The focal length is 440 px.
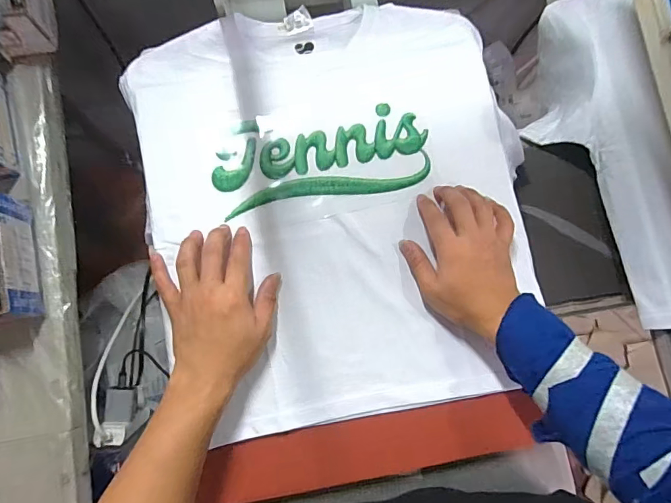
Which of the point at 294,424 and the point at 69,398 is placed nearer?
the point at 294,424

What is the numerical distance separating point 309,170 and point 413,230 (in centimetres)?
13.5

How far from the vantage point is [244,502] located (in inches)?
16.92

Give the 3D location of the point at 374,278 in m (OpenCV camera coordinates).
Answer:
(0.043, 0.030, 0.474)

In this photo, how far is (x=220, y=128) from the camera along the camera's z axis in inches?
19.44

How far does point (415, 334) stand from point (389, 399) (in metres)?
0.073

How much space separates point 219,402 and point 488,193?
36.0cm

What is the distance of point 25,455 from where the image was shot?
0.554 m

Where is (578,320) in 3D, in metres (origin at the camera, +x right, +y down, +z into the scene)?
(0.750, 0.215, 1.335)

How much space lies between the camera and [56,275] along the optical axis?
59.4 cm

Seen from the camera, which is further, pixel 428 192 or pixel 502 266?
pixel 428 192

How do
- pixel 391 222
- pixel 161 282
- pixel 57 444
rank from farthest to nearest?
pixel 57 444 > pixel 391 222 > pixel 161 282

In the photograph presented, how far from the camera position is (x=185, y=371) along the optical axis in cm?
39.6

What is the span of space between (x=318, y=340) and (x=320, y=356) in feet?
0.057

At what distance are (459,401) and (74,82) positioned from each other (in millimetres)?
956

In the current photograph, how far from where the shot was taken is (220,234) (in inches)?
17.82

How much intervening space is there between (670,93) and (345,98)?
334 millimetres

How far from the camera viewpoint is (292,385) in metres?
0.452

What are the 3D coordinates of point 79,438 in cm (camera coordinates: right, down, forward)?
(-33.9, 25.0, 57.2)

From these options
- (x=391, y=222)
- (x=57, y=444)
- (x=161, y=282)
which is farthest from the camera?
(x=57, y=444)

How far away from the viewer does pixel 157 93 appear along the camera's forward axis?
0.497m

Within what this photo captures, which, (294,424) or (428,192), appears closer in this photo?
(294,424)

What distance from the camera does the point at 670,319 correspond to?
494mm
